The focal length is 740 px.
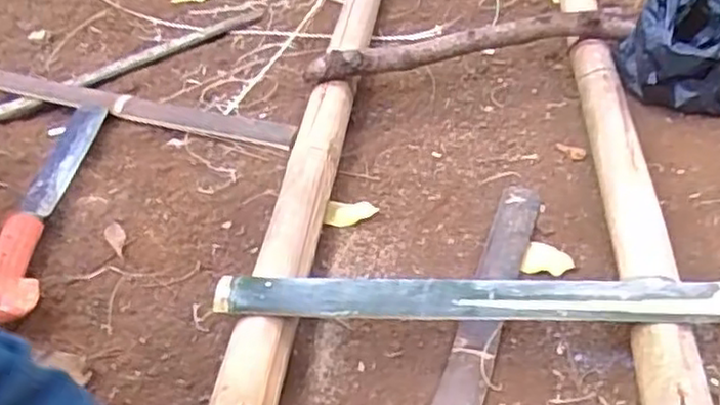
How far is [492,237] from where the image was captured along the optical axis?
742mm

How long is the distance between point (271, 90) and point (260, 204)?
0.819 ft

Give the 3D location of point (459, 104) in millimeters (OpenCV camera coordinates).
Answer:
(130, -129, 970)

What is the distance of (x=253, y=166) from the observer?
89.7 centimetres

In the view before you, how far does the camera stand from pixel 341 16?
1200 mm

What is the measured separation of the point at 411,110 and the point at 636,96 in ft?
0.905

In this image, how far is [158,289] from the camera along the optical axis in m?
0.757

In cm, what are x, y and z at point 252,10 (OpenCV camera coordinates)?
(-17.5, -31.2, 121.6)

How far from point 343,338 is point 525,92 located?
440 mm

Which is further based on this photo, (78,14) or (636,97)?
(78,14)

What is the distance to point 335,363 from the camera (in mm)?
665

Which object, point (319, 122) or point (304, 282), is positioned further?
point (319, 122)

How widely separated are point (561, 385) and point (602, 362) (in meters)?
0.045

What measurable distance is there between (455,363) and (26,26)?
101.0cm

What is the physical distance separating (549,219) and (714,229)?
0.159 meters

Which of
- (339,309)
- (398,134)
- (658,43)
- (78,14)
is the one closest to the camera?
(339,309)

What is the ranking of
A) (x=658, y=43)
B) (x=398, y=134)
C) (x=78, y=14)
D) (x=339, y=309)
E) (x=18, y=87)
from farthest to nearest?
(x=78, y=14) → (x=18, y=87) → (x=398, y=134) → (x=658, y=43) → (x=339, y=309)

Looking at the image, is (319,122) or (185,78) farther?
(185,78)

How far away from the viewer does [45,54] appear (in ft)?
3.867

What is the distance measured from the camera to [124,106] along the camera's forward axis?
1.010 meters

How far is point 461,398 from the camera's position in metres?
0.605

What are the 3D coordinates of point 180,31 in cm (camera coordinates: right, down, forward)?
(-28.8, -27.5, 120.2)

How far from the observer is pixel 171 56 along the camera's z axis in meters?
1.137
